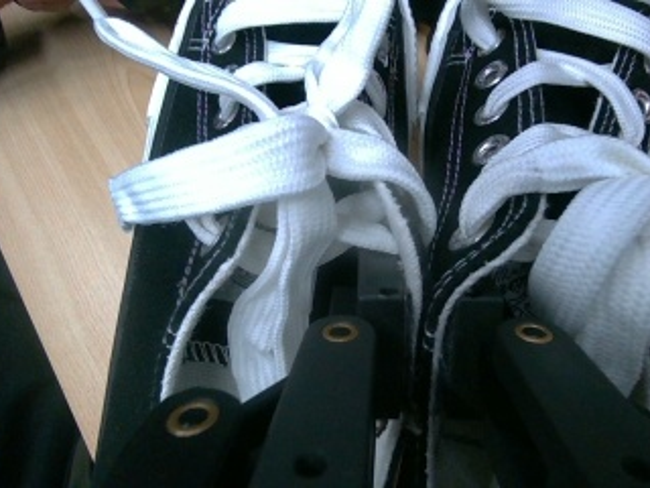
Operator: How far is the spot at pixel column 57, row 129 to the spot at pixel column 620, row 57 in millimetres? Digits only.
Robot: 335
Operator: Would you say the spot at pixel column 606, row 279 or the spot at pixel column 74, row 80 is farther from the camera?
Robot: spot at pixel column 74, row 80
Operator: Who's farther from the camera here, the spot at pixel column 21, row 226 or the spot at pixel column 277, row 80?
Robot: spot at pixel column 21, row 226
Operator: Given the spot at pixel column 620, row 57 and the spot at pixel column 612, row 151, return the one closer to the camera.
Robot: spot at pixel column 612, row 151
Operator: Is distance camera to the spot at pixel column 57, row 129 smaller than 500 millimeters?
Robot: Yes.
Operator: Checking: how far is the spot at pixel column 21, row 226 from the spot at pixel column 612, row 151 in millimetres? Digits only.
Robot: 326
